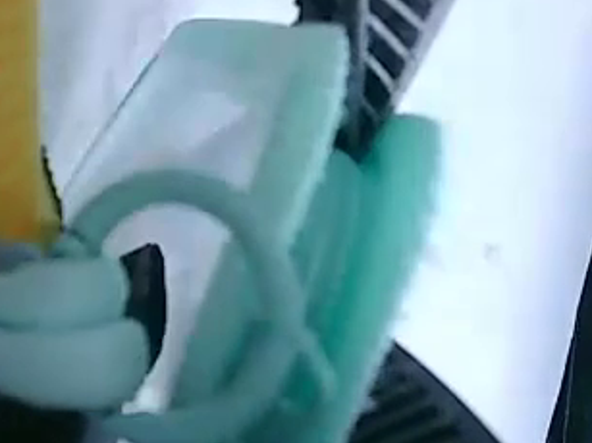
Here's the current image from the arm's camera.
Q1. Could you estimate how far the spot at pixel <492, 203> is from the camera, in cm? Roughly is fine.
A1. 49 cm.

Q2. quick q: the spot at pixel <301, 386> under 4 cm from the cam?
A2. No.

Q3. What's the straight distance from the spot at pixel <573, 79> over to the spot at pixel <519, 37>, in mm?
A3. 64 mm.

